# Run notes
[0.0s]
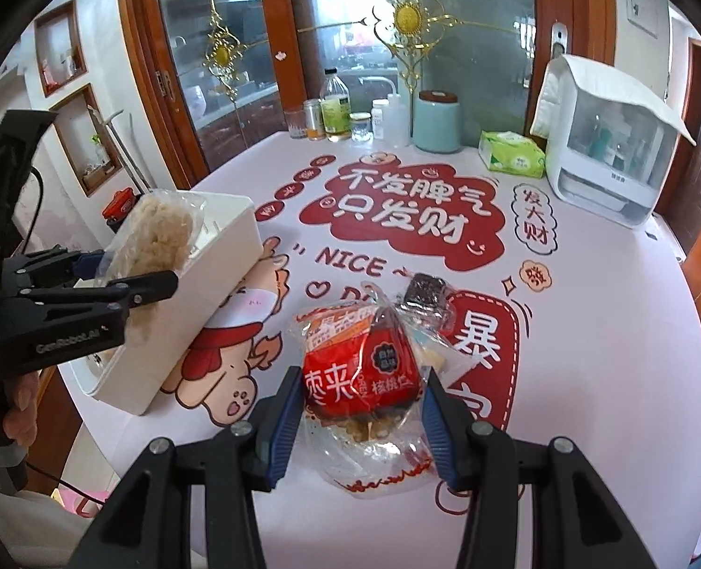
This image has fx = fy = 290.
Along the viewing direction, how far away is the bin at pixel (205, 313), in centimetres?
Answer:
~31.9 cm
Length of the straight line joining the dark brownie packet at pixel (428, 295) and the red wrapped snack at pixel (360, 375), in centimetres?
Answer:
~22.0 cm
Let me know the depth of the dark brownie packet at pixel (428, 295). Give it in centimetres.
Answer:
~30.2 cm
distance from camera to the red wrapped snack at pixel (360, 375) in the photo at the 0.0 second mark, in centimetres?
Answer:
~9.8 cm
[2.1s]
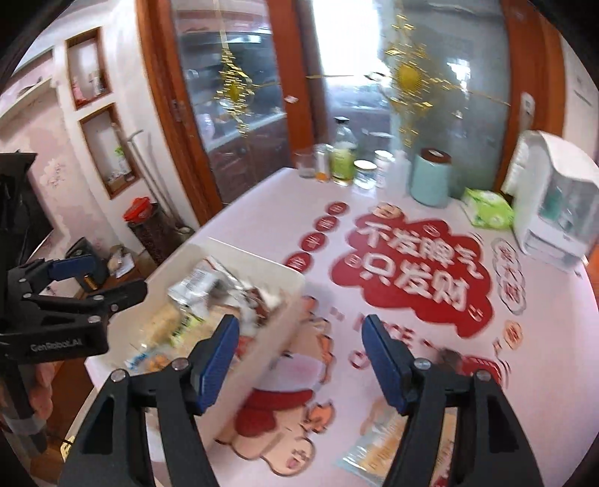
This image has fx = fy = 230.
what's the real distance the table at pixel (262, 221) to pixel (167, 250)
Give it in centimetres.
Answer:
~108.1 cm
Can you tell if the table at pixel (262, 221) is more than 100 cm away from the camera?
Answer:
no
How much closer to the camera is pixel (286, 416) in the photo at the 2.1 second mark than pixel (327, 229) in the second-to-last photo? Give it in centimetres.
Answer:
17.9 cm
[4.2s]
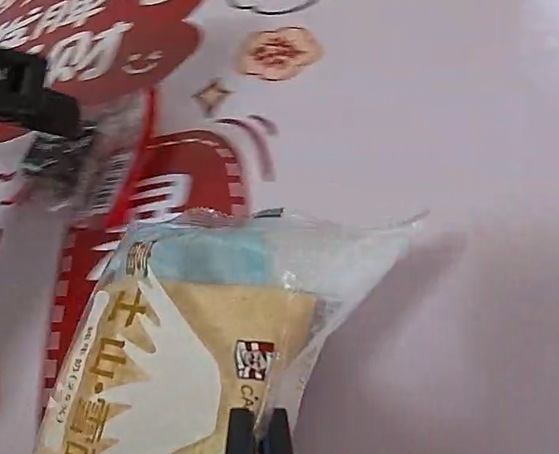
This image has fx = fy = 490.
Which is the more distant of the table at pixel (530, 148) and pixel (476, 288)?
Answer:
the table at pixel (530, 148)
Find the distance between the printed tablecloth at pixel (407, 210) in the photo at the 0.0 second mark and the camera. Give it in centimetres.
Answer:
~43.4 cm
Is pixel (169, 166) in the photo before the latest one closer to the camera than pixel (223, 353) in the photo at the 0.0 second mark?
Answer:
no
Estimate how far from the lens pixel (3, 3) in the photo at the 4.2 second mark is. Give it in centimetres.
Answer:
~45.9 cm
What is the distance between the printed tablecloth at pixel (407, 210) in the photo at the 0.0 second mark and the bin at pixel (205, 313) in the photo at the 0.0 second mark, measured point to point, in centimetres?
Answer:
~32.6 cm
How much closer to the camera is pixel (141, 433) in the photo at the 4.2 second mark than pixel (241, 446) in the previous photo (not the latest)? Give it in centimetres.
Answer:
8.6 cm
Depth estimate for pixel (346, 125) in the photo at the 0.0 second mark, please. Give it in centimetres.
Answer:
~64.7 cm
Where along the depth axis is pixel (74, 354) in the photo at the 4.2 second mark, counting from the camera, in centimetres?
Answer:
~14.8 cm
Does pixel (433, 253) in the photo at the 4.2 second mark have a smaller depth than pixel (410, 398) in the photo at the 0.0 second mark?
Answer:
no
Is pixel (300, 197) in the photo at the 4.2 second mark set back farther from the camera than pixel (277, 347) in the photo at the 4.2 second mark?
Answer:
yes
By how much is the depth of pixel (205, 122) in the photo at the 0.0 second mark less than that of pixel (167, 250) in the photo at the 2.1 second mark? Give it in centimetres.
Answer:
36.5 cm
